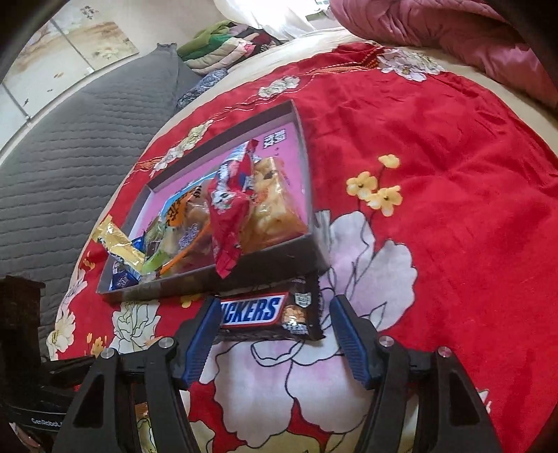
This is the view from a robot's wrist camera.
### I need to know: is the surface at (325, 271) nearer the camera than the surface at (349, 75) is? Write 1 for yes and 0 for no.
1

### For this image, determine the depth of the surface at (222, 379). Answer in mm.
113 millimeters

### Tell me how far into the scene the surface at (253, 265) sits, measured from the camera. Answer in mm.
124 millimeters

